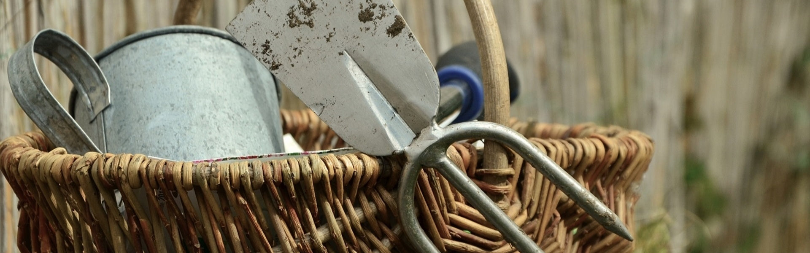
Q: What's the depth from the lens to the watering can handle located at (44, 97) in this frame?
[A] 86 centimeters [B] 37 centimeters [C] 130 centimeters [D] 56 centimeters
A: D
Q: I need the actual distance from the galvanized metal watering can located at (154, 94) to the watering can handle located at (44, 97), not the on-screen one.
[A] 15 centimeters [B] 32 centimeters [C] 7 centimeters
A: C
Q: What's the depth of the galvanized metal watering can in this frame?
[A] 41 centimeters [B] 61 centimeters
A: B
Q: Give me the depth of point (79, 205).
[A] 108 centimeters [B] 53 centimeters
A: B
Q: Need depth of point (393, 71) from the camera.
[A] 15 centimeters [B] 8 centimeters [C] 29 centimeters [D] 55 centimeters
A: D
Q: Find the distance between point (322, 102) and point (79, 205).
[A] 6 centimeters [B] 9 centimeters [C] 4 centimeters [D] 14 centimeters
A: D
